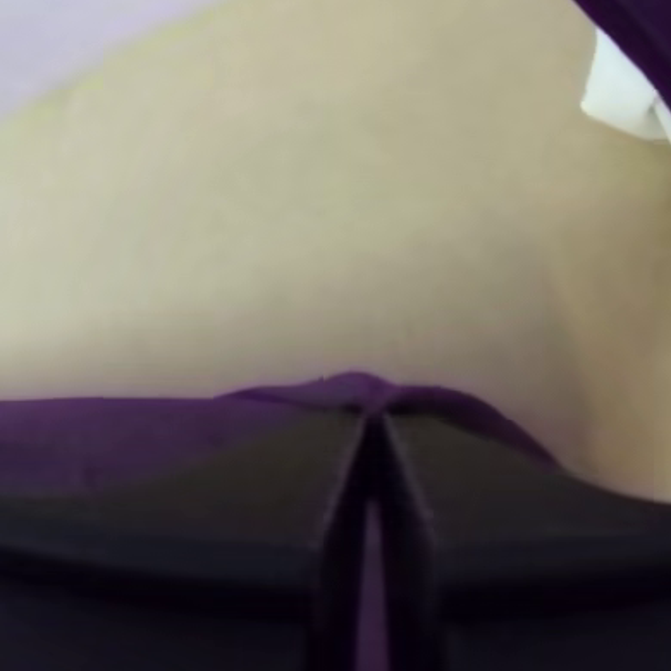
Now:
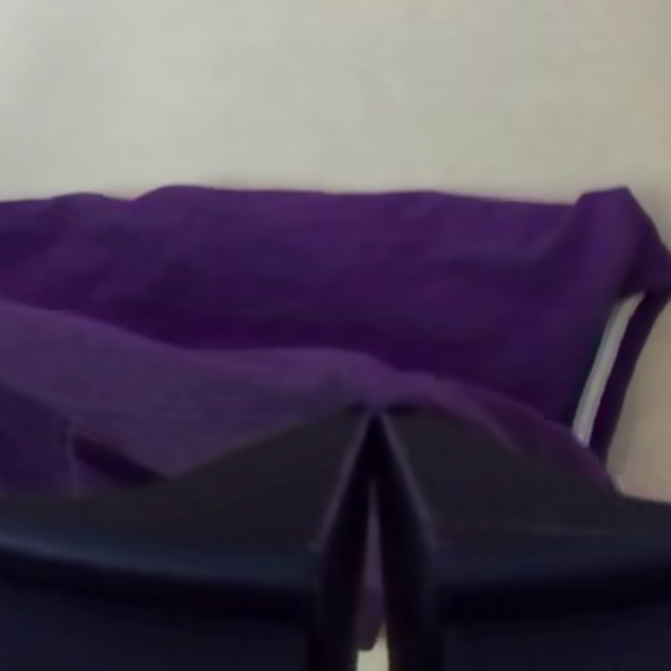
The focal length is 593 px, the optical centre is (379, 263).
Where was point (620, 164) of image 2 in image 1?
hidden
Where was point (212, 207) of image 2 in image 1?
hidden
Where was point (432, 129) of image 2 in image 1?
hidden
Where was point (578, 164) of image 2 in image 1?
hidden
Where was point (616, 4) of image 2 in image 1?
[556, 205]
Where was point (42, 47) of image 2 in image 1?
out of view
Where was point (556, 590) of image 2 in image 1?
on the gripper
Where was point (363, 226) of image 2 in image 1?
hidden
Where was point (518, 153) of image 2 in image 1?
hidden
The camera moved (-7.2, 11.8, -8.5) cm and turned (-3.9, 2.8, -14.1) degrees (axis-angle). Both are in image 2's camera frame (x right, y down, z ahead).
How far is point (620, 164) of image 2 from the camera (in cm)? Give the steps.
Match in image 1: hidden, so can't triangulate
Depth ≈ 25.2 cm
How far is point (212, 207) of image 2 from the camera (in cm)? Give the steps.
Match in image 1: hidden, so can't triangulate
Depth ≈ 28.1 cm
